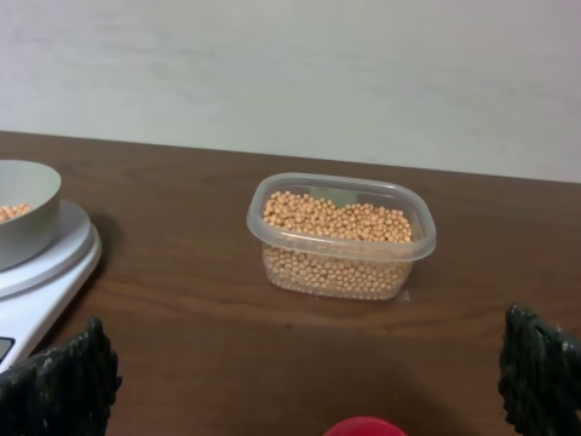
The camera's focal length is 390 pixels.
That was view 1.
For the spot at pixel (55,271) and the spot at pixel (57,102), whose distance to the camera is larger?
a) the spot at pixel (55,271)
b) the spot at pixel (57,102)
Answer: b
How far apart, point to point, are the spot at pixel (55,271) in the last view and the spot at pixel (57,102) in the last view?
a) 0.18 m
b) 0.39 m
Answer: b
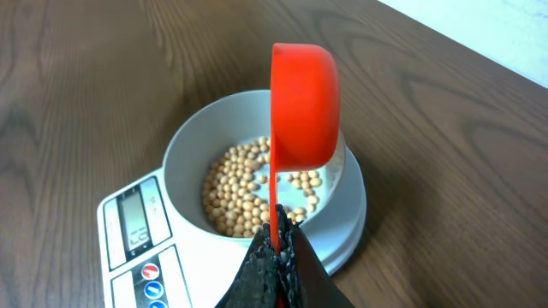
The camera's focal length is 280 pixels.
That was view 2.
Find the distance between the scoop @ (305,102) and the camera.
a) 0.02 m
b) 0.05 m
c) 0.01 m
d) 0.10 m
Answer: d
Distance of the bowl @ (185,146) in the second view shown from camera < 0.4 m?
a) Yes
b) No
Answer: a
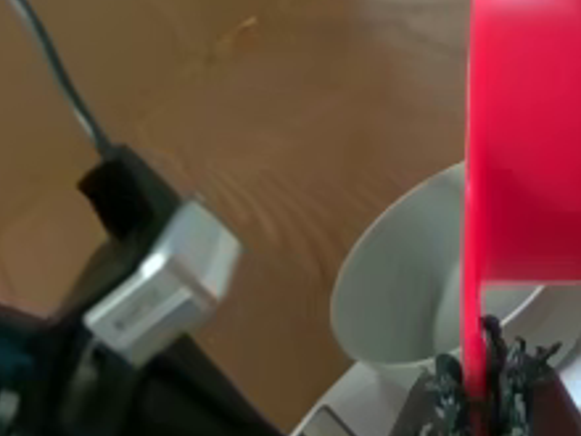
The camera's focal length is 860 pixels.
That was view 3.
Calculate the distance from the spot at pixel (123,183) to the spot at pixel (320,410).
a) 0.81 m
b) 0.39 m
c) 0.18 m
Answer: c
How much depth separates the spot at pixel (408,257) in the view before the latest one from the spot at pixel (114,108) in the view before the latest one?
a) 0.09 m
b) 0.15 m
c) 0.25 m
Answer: b
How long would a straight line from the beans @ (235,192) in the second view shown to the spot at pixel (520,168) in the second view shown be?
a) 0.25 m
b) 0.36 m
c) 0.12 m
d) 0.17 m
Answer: a
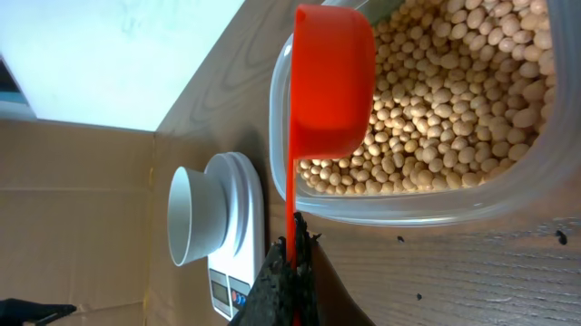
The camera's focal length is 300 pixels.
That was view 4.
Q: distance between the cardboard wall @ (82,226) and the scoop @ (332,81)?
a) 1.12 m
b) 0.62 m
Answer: a
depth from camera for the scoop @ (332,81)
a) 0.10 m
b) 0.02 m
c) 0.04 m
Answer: a
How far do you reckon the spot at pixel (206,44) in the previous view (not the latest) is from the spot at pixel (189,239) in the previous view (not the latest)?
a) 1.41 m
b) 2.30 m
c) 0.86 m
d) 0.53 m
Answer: c
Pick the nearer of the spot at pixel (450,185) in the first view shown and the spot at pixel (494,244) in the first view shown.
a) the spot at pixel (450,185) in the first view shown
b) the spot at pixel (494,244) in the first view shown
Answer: b
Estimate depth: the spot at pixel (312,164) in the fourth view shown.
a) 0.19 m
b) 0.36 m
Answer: a
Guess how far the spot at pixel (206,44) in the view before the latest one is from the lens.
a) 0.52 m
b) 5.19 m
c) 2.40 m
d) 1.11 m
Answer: d
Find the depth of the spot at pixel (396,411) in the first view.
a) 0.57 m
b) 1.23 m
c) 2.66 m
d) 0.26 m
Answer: d
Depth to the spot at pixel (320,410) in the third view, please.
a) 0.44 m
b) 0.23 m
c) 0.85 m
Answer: a
